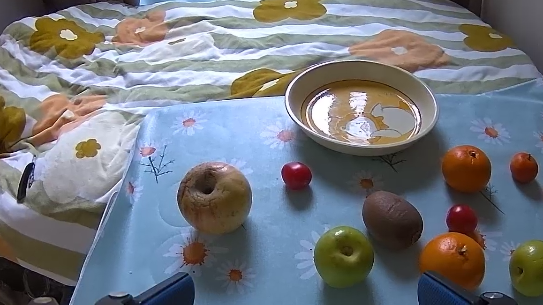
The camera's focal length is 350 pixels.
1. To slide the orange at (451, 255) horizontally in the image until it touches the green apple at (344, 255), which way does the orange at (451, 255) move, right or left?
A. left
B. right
A
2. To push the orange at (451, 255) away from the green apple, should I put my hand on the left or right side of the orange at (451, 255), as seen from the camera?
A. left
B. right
A
